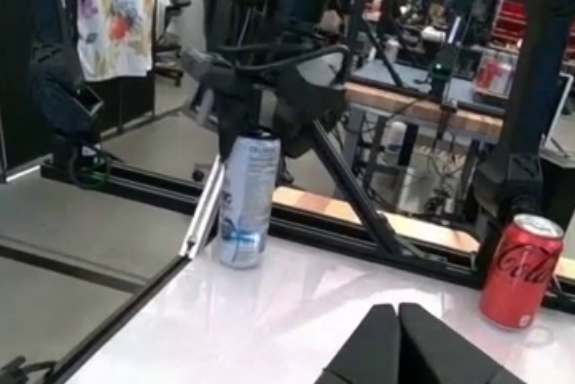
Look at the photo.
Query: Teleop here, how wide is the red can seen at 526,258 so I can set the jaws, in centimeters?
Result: 6.6 centimeters
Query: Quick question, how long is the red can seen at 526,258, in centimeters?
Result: 13.3 centimeters
